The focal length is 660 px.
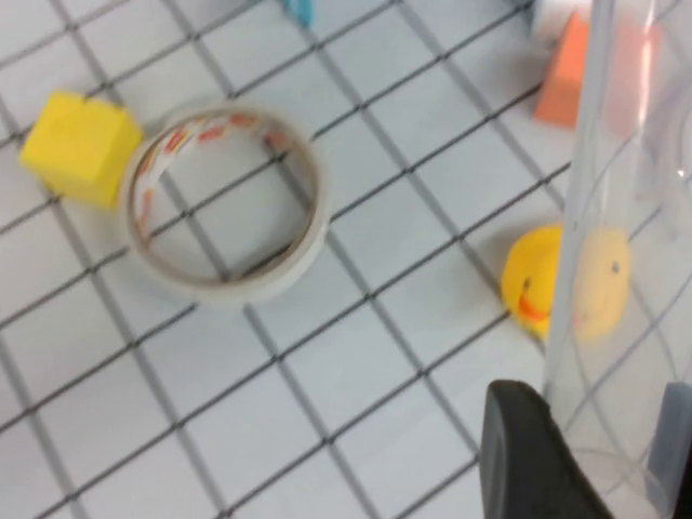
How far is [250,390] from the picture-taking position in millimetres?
276

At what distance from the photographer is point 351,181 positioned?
1.015ft

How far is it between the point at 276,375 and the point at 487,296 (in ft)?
0.322

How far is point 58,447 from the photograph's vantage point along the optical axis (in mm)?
269

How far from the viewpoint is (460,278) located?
11.54 inches

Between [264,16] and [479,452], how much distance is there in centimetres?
23.8

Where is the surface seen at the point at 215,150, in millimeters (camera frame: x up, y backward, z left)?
(55, -313, 63)

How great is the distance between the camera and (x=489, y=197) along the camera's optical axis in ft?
1.007

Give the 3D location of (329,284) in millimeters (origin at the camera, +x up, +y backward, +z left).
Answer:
(-9, -292, 9)

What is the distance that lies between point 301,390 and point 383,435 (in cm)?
3.9

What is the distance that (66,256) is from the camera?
29.6 cm

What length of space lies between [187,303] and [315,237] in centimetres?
6.3

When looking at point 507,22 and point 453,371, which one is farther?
point 507,22

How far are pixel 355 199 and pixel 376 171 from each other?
0.059 feet

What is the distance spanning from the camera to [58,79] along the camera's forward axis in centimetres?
32.9

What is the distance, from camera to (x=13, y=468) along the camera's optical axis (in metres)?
0.266

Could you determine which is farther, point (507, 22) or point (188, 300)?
point (507, 22)

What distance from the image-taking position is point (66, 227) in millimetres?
301

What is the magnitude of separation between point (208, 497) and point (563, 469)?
207 mm

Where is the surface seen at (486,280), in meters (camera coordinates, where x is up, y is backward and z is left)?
(-0.007, -0.293, -0.061)
